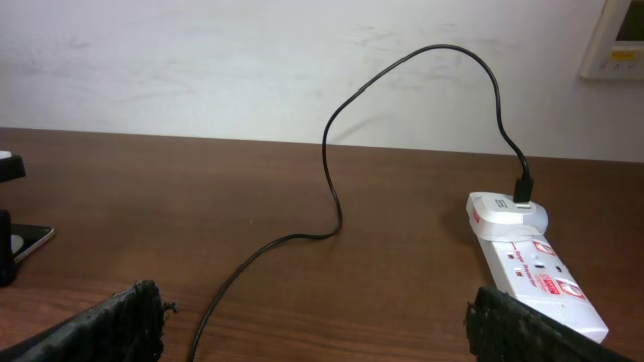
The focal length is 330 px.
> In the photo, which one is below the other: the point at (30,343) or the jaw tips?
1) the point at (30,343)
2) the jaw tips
1) the point at (30,343)
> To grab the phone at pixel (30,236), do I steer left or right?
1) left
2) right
1) left
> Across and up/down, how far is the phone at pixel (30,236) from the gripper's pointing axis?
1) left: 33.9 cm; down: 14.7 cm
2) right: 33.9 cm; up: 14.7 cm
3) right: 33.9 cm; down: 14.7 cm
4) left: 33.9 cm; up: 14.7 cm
1) left: 33.9 cm; down: 14.7 cm
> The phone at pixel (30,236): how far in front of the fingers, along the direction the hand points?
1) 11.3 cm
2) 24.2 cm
2) 24.2 cm
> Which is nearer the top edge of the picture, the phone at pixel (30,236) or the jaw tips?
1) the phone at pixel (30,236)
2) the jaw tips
1) the phone at pixel (30,236)
